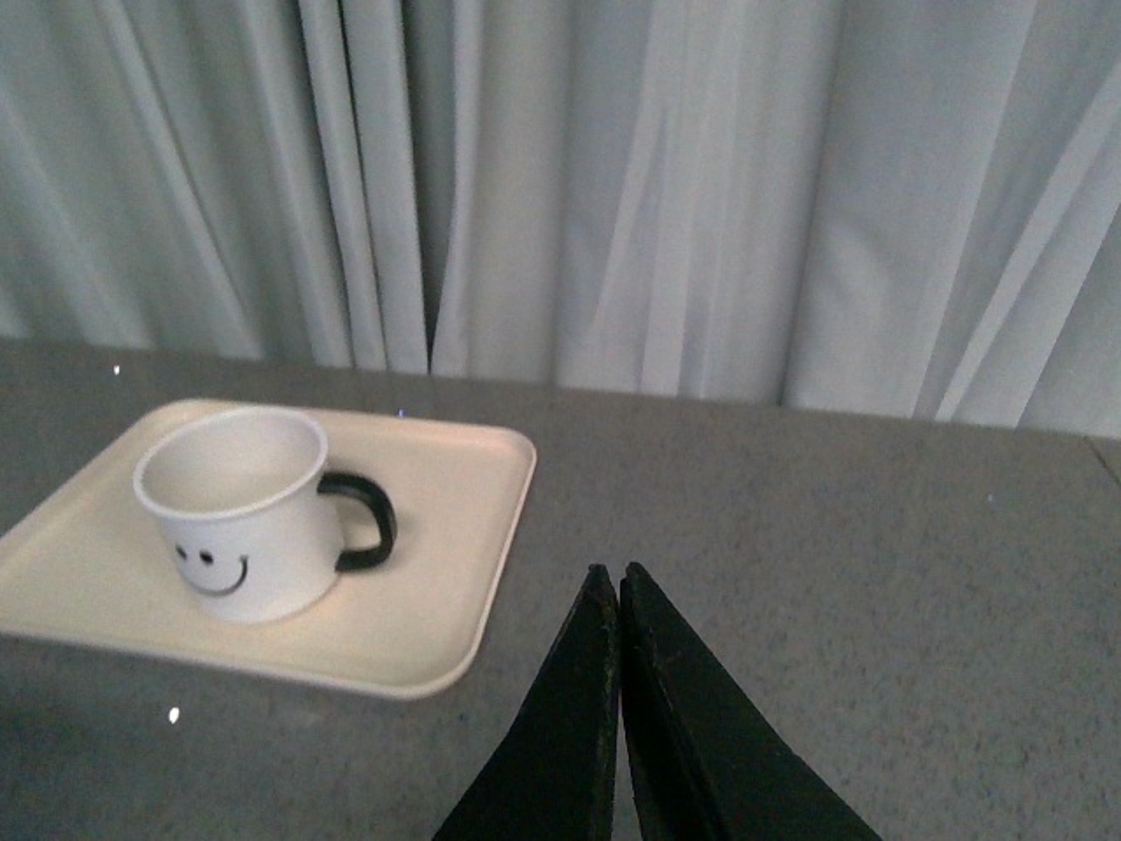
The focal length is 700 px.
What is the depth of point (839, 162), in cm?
44.1
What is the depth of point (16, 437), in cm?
52.2
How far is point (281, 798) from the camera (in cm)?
29.4
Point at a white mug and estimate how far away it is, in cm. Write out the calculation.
Position in the image: (235, 482)
Opposite edges: (212, 416), (319, 597)
Size in pixels = √((319 − 212)² + (597 − 416)²) = 210 px
Physical size ≈ 11.4 cm
Distance = focal length × physical size / size in pixels = 700 × 11.4 / 210 = 38.0 cm
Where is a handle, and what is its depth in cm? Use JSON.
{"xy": [352, 486], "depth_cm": 35.2}
